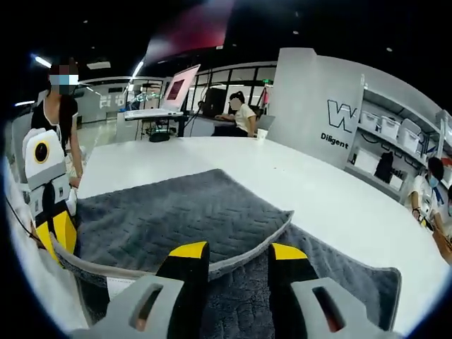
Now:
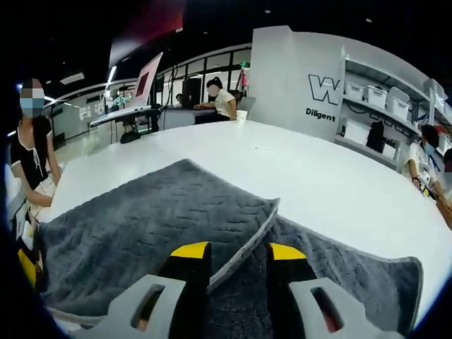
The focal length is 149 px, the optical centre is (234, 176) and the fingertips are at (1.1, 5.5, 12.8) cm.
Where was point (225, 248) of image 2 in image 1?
[254, 238]
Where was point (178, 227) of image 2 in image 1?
[219, 220]
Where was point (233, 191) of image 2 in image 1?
[258, 200]
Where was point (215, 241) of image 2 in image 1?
[246, 232]
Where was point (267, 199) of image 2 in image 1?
[283, 210]
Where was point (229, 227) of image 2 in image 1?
[256, 224]
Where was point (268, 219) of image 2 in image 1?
[283, 223]
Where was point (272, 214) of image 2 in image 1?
[288, 221]
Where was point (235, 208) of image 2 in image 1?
[260, 212]
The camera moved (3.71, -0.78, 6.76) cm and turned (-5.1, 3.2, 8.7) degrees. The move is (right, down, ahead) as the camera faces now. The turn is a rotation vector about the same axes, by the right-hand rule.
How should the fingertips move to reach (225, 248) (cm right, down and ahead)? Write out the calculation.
In image 1: (254, 238)
Lens distortion: too large to triangulate
Estimated depth ≈ 13.6 cm
Right of the camera ≈ -0.9 cm
Down from the camera ≈ 7.2 cm
Offset = (right, down, depth) - fingertips = (-0.9, 7.2, 13.6) - (1.1, 5.5, 12.8) = (-2.0, 1.7, 0.8) cm
Between the fingers? maybe
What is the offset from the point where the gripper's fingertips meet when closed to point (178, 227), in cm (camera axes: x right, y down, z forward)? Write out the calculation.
In image 1: (219, 220)
Lens distortion: too large to triangulate
Estimated depth ≈ 15.3 cm
Right of the camera ≈ -6.4 cm
Down from the camera ≈ 5.8 cm
Offset = (right, down, depth) - fingertips = (-6.4, 5.8, 15.3) - (1.1, 5.5, 12.8) = (-7.5, 0.3, 2.5) cm
Between the fingers? no
